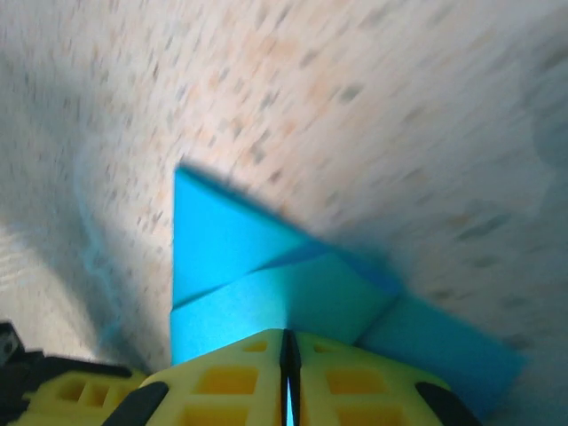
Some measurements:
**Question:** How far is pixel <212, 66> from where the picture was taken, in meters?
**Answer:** approximately 0.087 meters

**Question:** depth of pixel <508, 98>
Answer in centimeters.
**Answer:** approximately 5.0 centimeters

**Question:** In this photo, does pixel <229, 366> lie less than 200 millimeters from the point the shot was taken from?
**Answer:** yes

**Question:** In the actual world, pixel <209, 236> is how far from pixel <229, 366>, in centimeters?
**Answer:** approximately 4.3 centimeters

